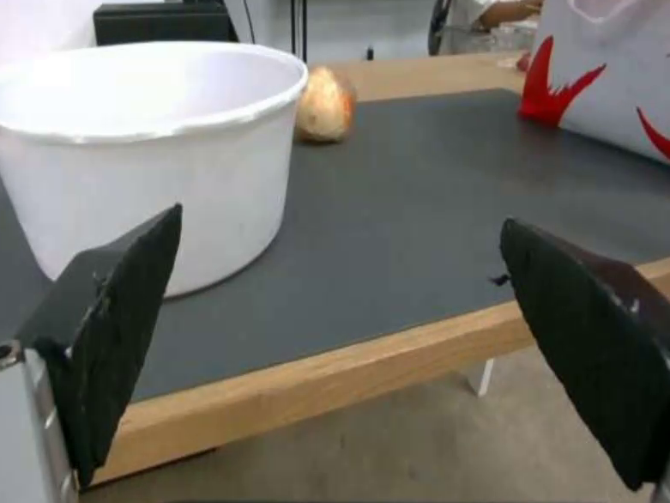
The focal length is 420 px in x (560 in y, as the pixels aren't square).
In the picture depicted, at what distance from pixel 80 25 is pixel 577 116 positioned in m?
0.775

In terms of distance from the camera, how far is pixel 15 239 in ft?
1.032

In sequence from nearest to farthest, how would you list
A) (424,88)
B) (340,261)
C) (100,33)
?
1. (340,261)
2. (100,33)
3. (424,88)

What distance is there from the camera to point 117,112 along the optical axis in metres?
0.372

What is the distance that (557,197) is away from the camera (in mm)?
418

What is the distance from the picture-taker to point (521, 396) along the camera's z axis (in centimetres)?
133.2

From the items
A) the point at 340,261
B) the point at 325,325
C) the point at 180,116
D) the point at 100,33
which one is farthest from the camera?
the point at 100,33

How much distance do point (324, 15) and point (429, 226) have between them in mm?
2944

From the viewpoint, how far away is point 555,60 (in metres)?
0.516

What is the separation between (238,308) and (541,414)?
1254 mm

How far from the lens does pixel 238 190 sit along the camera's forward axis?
26.6cm

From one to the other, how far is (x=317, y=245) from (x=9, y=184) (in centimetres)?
21.2

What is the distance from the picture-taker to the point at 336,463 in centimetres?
111.9

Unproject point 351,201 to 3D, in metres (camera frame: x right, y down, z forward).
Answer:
(0.014, -0.036, 0.392)

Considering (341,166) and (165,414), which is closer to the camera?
(165,414)

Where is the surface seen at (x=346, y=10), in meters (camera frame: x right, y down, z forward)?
(0.078, -1.346, 3.064)

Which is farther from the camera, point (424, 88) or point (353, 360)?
point (424, 88)

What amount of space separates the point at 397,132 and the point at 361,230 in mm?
218

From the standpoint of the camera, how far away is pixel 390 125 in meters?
0.556

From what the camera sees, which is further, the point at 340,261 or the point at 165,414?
the point at 340,261

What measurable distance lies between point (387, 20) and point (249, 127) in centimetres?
327.1

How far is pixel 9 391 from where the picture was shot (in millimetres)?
68

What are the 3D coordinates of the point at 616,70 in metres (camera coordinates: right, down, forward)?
(0.294, -0.143, 0.450)
